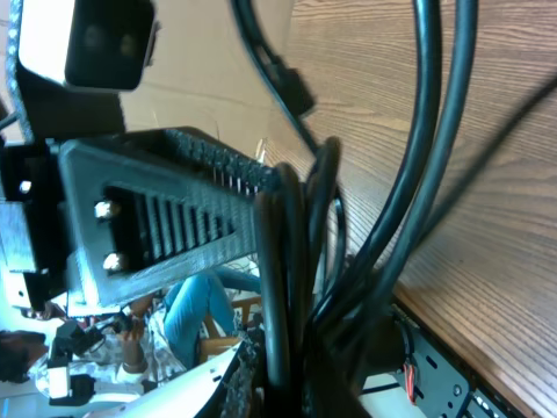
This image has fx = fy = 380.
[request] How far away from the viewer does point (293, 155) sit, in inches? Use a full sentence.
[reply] Point (293, 155) is at a depth of 29.4in.
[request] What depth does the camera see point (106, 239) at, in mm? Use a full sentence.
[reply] Along the camera's viewing axis, point (106, 239) is 143mm out.
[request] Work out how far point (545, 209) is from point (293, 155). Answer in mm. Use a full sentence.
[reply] The straight-line distance between point (545, 209) and point (293, 155) is 494mm.
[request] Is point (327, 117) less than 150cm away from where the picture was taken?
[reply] Yes
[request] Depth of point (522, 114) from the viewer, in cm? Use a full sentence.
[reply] In this image, the depth of point (522, 114) is roughly 32.7cm.
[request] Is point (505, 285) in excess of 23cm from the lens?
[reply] Yes
